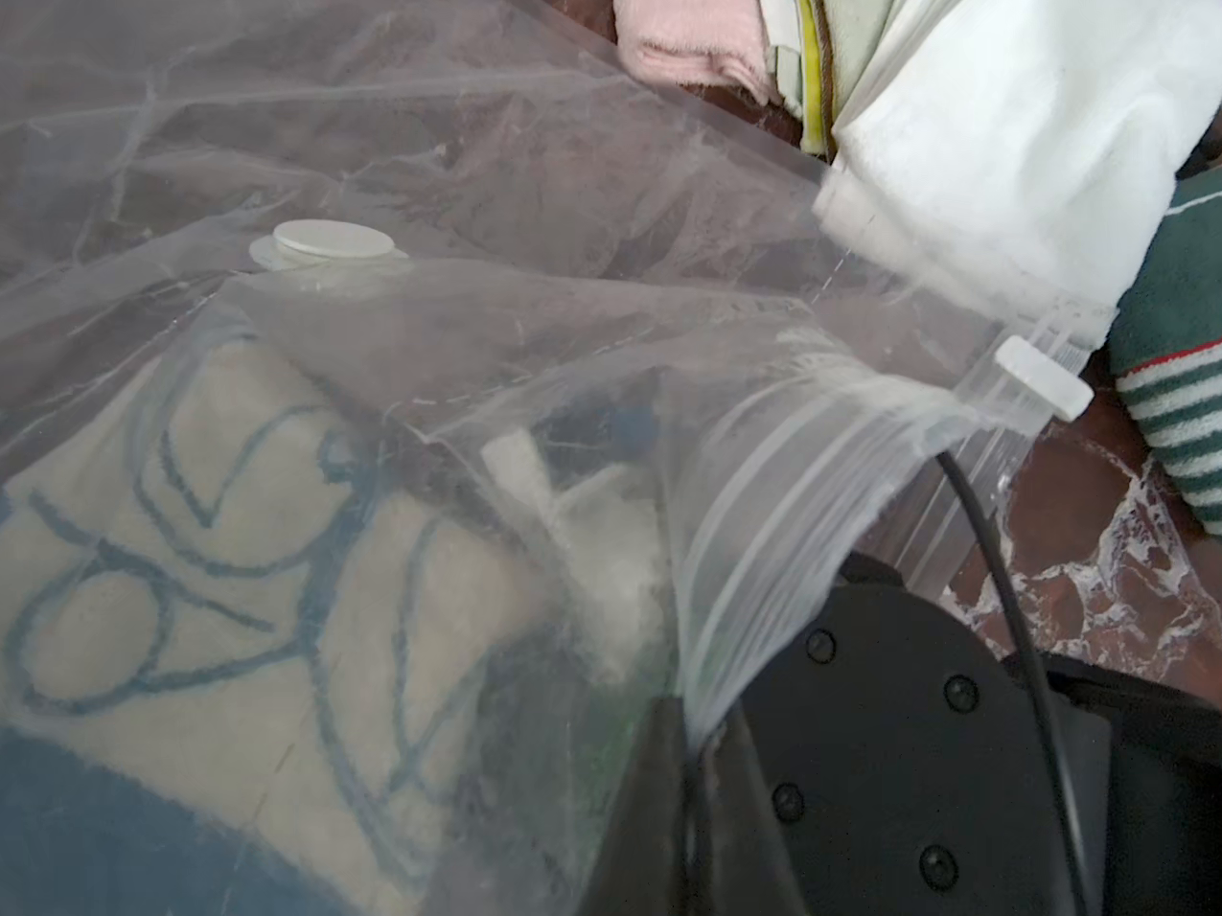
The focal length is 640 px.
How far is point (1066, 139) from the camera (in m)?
0.35
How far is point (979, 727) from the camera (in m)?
0.12
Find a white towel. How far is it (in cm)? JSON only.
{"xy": [1033, 110], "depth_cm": 35.8}
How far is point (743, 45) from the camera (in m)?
0.35
